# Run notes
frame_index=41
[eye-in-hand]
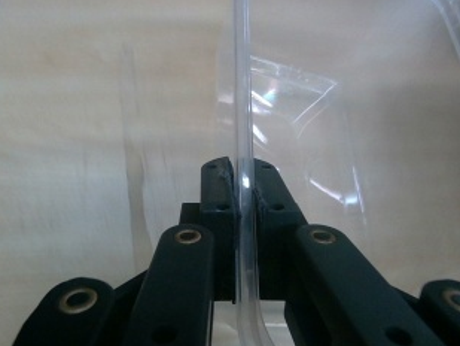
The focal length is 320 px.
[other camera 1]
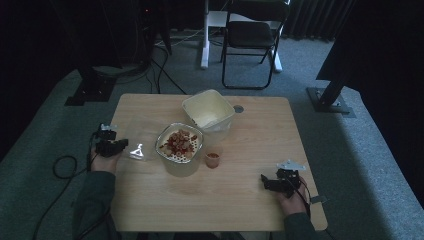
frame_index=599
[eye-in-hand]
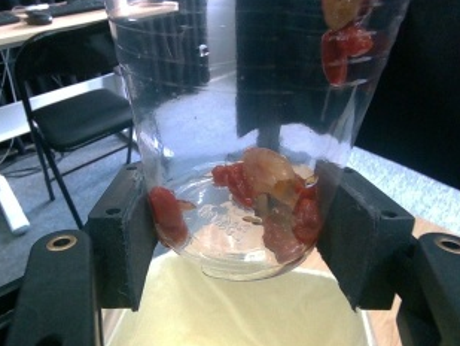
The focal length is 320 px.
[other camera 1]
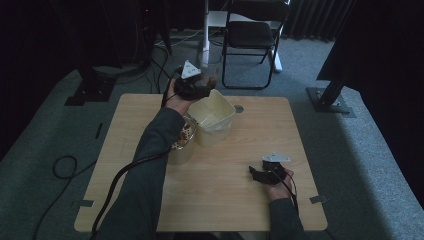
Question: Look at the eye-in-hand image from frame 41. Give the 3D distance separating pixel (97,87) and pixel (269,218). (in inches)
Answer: 5.9 inches.

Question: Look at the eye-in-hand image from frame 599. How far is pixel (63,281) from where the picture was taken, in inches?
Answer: 2.3 inches.

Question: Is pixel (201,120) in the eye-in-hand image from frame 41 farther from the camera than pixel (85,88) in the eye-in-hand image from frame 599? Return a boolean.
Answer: False

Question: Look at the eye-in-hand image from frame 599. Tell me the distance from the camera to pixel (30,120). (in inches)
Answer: 39.7 inches.

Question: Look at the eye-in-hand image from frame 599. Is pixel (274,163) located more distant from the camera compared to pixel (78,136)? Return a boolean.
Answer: False

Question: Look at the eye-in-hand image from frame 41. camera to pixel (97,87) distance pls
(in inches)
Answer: 7.3 inches.

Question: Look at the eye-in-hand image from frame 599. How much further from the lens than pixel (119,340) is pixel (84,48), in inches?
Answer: 29.8 inches.

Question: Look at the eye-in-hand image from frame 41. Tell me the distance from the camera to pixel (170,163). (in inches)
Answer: 6.8 inches.

